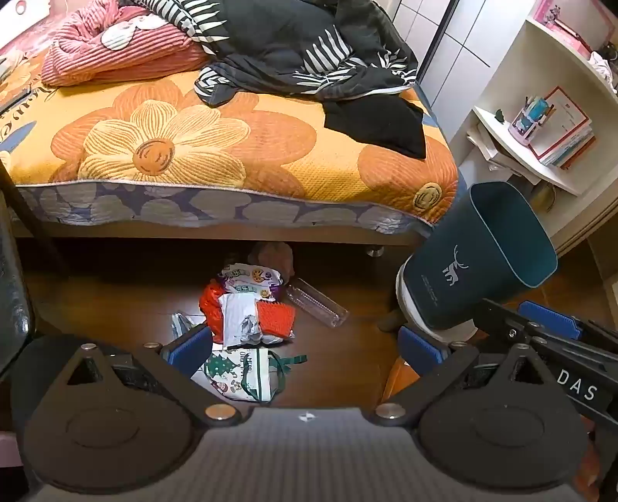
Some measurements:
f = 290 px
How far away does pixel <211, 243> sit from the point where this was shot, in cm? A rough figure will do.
Approximately 82 cm.
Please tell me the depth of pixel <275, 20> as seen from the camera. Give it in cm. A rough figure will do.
Approximately 49 cm.
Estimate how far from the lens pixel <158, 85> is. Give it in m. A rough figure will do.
Approximately 0.52 m.
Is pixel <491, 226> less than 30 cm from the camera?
No.
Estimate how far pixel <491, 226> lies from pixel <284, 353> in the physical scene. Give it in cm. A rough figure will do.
Approximately 61 cm.
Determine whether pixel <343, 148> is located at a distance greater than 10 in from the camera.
Yes.
